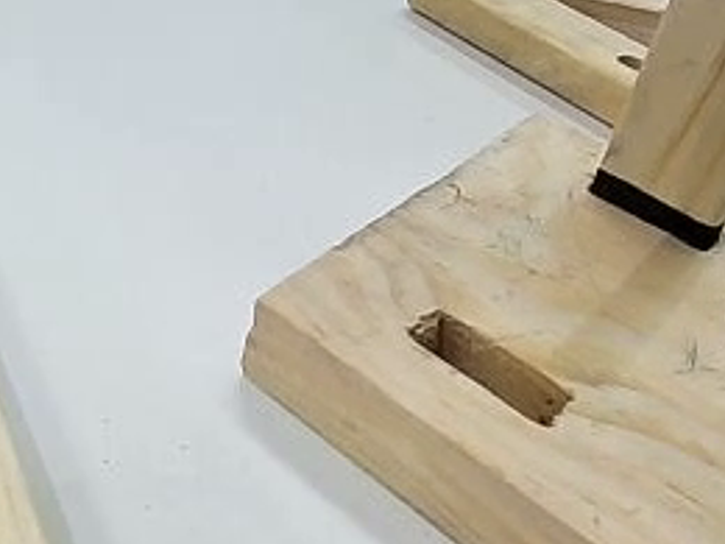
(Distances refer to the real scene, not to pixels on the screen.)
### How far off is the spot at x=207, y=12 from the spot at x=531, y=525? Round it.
26 cm

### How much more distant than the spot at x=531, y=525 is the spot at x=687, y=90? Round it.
6 cm

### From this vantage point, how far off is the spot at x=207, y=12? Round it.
35 cm

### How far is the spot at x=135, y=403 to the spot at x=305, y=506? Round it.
5 cm

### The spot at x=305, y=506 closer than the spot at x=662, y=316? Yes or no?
yes

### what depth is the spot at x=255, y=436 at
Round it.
19 cm

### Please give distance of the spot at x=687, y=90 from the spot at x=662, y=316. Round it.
6 cm

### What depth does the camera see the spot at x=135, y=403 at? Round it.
19 cm

